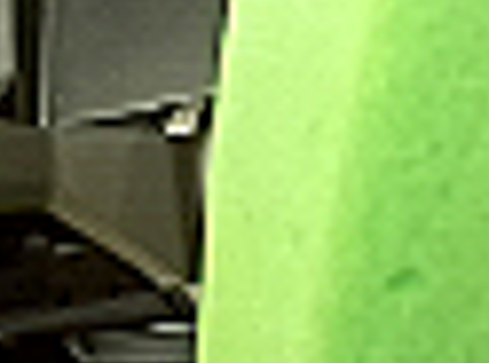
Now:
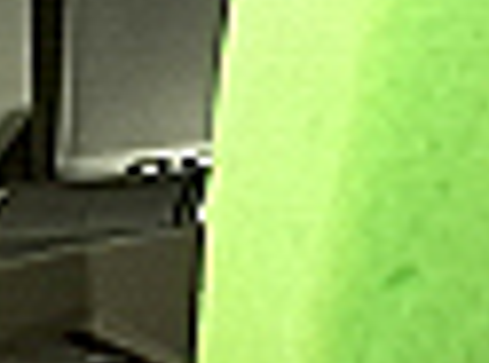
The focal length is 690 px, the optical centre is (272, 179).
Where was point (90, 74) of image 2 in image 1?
[70, 45]
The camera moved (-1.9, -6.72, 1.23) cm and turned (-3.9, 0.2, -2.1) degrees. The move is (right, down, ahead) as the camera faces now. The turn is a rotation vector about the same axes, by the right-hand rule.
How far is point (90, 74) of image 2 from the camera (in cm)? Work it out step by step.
Same point in image 1: (70, 45)
Lens distortion: small
Corrected for the turn = (70, 45) rotated by (3.9, -0.2, 2.1) degrees = (70, -12)
Parallax in y = -12 − 74 = -86 px
Pixels from centre = -12 − 179 = -191 px
Depth = (focal length × move down − pixels from centre × move ahead) / parallax = (690 × (-6.72) − (-191) × 1.23) / (-86) = (-4636.8 − (-234.93)) / (-86) = -4401.87 / (-86) = 51.2 cm
